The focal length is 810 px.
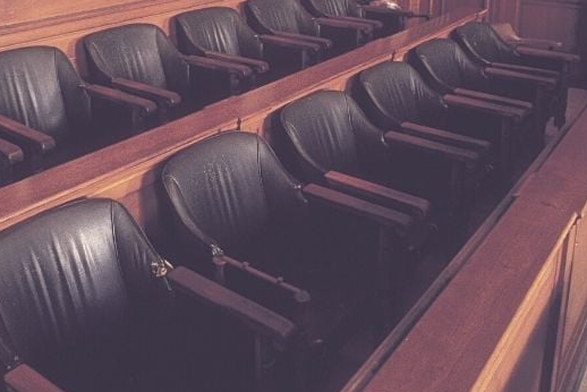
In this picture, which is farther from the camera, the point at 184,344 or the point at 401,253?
the point at 401,253

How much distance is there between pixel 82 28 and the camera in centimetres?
315

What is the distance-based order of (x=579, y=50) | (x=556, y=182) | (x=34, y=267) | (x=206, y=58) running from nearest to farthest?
1. (x=34, y=267)
2. (x=556, y=182)
3. (x=206, y=58)
4. (x=579, y=50)

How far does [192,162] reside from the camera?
6.71ft

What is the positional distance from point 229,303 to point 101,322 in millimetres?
306

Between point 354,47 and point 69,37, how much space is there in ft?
5.24

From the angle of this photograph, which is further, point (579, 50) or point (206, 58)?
point (579, 50)

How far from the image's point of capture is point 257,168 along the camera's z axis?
2.20m

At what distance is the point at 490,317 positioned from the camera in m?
1.39

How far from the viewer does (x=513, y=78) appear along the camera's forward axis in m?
3.60

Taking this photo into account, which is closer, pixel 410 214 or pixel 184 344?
pixel 184 344

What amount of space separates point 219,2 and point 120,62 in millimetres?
973

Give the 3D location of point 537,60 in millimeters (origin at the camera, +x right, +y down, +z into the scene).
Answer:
(1208, -670, 4044)

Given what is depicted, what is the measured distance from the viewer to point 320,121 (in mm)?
2527

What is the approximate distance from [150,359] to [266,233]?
22.5 inches

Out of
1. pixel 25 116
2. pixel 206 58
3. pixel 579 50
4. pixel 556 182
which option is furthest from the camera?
pixel 579 50

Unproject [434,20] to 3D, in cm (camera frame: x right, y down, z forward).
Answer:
(71, -88, 407)

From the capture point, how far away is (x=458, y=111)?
3.23 meters

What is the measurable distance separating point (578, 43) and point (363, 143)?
363 cm

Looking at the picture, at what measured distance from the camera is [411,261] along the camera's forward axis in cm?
241

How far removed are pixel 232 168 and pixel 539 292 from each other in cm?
86

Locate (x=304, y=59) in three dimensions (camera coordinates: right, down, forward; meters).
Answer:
(0.05, -0.62, 3.67)

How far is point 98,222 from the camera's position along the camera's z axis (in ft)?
5.71
